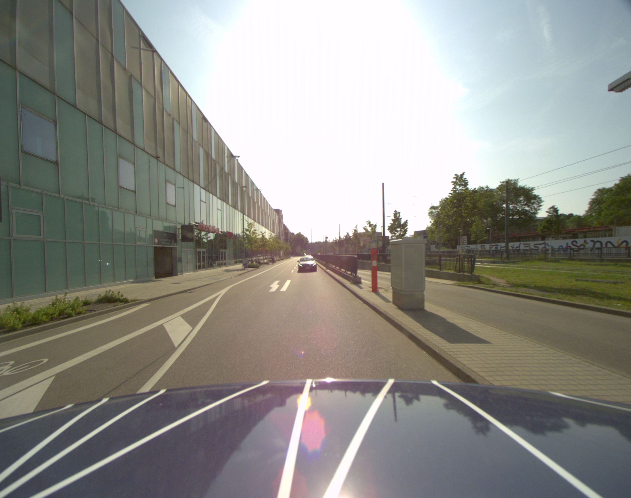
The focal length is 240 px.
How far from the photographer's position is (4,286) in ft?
28.6

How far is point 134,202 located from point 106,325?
12311 mm

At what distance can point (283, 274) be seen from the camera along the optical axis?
74.1ft

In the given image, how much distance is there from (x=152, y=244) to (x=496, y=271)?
76.8ft

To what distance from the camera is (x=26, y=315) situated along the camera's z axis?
20.5 ft

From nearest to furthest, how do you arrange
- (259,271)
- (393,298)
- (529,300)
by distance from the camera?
(393,298)
(529,300)
(259,271)

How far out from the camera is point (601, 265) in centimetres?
1807

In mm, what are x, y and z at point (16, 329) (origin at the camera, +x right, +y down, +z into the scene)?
(-6873, 1865, 5354)

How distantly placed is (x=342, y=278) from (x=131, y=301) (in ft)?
31.9

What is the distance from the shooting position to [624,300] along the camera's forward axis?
22.2 feet

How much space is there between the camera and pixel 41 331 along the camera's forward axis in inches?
222

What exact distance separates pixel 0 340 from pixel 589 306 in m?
13.7

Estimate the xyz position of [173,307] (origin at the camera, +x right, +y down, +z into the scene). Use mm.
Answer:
(-5198, 2156, 8660)

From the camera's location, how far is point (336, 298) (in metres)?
8.73

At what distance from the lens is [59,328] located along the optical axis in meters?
6.00

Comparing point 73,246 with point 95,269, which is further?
point 95,269

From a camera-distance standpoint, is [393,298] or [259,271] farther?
[259,271]

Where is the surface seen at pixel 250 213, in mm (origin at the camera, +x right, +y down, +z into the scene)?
(-13199, -7082, 49177)

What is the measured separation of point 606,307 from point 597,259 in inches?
952

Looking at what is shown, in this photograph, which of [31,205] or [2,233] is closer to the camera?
[2,233]

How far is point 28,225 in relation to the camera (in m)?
9.62

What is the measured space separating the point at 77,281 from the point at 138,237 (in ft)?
16.5

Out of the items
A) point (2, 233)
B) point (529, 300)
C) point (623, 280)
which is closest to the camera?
point (529, 300)
